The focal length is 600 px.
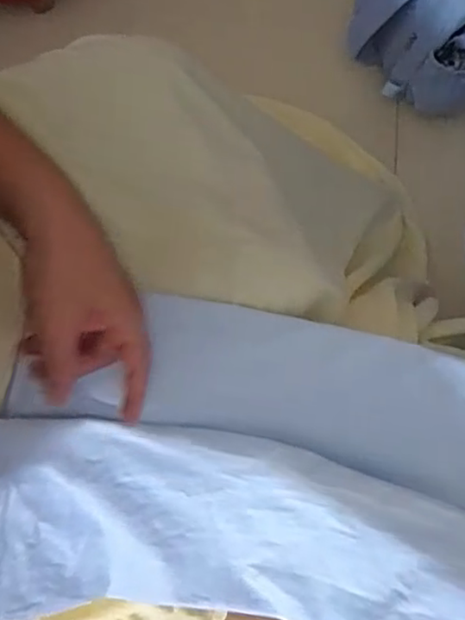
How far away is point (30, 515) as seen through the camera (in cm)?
44.9

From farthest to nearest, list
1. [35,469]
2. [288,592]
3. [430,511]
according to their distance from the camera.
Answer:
[288,592]
[430,511]
[35,469]

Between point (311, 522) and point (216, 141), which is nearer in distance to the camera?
point (311, 522)

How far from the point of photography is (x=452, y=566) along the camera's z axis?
1.607 feet

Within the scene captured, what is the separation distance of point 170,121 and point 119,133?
0.051m

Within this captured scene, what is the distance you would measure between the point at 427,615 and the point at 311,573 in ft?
0.286

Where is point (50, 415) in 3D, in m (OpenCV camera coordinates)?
(-0.120, 0.063, 0.441)

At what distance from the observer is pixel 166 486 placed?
488 millimetres

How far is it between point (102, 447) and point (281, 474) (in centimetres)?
13.6

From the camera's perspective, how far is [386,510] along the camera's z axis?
49.2cm

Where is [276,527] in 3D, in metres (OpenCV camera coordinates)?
(0.036, 0.158, 0.521)

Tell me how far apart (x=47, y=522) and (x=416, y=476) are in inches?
10.34

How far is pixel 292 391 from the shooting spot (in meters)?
0.487

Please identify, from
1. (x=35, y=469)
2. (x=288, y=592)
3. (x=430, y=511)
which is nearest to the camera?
(x=35, y=469)

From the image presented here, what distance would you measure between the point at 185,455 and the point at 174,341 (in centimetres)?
8.2

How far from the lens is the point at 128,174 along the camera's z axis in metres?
0.537

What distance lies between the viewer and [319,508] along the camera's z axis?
1.670ft

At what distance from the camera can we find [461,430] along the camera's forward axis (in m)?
0.485

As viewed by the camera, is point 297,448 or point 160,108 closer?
point 297,448

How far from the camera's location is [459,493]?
48.2 centimetres

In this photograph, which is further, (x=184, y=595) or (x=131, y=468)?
(x=184, y=595)

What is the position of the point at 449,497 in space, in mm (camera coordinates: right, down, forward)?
(161, 131, 484)

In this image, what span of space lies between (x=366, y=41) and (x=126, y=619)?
0.868m
